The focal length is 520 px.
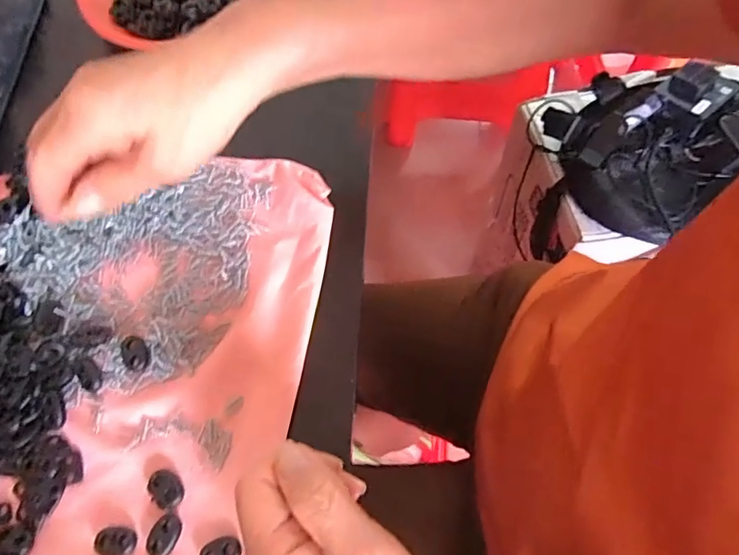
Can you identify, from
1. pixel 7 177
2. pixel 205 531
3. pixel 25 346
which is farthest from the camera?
pixel 7 177

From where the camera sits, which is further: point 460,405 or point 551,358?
point 460,405

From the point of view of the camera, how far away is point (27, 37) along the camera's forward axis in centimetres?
43.6

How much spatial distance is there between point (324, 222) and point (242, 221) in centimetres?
5.9

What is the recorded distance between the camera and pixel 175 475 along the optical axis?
28.1cm

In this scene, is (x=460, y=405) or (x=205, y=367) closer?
(x=205, y=367)

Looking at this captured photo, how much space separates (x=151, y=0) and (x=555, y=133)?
483 mm

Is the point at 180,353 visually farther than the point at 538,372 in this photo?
No

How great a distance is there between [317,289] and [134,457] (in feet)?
0.466

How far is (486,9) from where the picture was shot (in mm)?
282

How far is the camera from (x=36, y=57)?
1.457 feet

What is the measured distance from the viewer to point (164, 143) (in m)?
0.250

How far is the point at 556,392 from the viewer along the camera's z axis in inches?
13.95

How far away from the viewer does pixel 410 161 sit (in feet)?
3.328

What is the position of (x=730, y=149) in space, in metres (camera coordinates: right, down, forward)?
(0.427, -0.151, 0.660)

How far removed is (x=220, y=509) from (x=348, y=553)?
105mm

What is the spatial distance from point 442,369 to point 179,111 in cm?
37.0

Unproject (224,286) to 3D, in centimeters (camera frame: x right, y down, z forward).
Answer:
(-9.2, 0.6, 32.5)

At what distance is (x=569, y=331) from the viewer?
0.374m

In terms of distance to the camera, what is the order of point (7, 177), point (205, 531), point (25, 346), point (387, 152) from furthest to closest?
point (387, 152) → point (7, 177) → point (25, 346) → point (205, 531)

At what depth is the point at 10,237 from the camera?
0.331 m

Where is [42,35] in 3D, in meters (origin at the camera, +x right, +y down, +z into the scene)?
(-0.296, -0.219, 0.454)

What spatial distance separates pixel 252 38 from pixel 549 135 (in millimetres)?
517
